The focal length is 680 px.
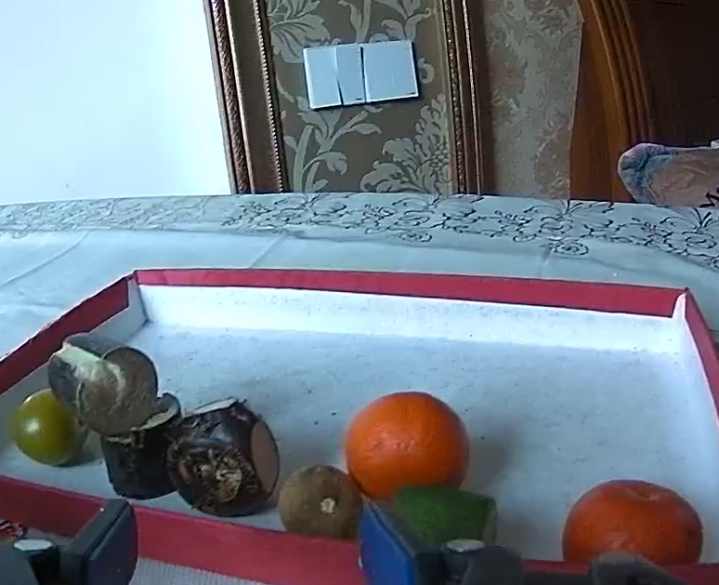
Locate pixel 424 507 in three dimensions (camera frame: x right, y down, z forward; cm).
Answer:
(2.0, 6.3, 19.8)

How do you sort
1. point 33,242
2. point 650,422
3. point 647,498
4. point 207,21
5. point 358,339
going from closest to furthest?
point 647,498 → point 650,422 → point 358,339 → point 33,242 → point 207,21

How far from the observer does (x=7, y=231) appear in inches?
26.23

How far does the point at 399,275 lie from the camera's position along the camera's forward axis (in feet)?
1.19

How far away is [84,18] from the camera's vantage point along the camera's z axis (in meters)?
0.86

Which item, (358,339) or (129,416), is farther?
(358,339)

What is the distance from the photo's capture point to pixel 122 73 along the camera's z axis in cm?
90.6

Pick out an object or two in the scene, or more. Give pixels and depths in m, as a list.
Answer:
- red box (232, 543): 0.197 m
- small brown fruit (320, 501): 0.215 m
- green fruit (446, 515): 0.195 m

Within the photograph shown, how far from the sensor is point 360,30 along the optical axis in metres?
0.98

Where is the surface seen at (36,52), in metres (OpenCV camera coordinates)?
(-0.440, -0.348, 0.858)

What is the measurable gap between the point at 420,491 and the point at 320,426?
9.8cm

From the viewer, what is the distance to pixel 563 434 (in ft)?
0.91

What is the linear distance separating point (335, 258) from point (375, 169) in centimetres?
58.9

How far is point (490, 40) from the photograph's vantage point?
1127 millimetres

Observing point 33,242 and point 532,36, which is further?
point 532,36

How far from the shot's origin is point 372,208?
62.6 centimetres

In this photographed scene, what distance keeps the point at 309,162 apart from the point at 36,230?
0.45 metres

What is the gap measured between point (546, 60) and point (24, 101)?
2.893 feet
